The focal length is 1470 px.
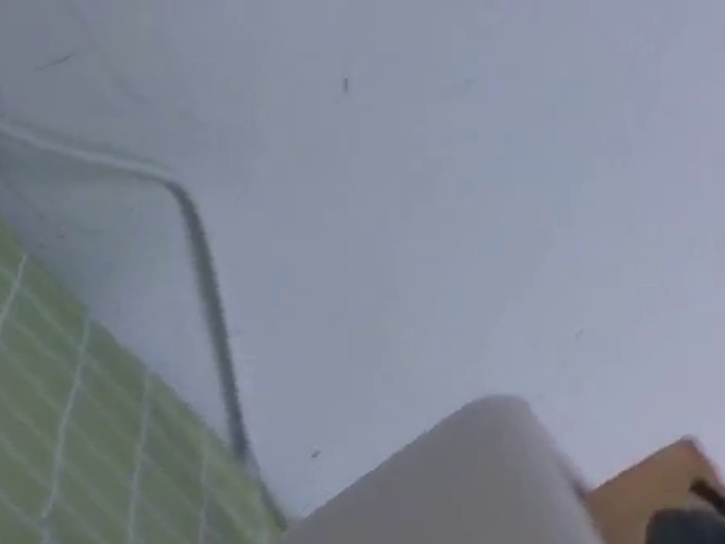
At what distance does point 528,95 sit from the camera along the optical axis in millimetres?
807

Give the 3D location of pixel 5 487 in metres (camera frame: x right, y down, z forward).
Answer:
(-0.138, 0.083, 0.567)

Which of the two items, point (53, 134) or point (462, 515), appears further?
point (53, 134)

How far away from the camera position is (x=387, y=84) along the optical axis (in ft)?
2.62

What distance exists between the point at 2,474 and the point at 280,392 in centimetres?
29.6

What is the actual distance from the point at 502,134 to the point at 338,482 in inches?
9.05

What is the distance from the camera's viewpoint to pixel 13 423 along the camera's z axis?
619 mm

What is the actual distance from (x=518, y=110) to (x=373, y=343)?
0.16 metres

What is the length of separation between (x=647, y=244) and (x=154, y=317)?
283 mm

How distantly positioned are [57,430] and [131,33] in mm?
230

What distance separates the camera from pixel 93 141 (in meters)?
0.79

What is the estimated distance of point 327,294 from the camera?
83.8 centimetres

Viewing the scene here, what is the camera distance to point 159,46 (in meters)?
0.78

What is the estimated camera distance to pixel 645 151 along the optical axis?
825mm

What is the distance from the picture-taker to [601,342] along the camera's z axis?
2.837 ft

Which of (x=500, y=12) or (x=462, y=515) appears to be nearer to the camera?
(x=462, y=515)

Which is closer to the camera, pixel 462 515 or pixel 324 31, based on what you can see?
pixel 462 515

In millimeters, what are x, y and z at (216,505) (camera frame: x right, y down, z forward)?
(-77, 122, 772)

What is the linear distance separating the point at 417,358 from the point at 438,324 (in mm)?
24

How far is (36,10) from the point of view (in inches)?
30.00

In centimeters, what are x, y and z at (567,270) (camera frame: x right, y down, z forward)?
(11.7, -0.1, 84.6)
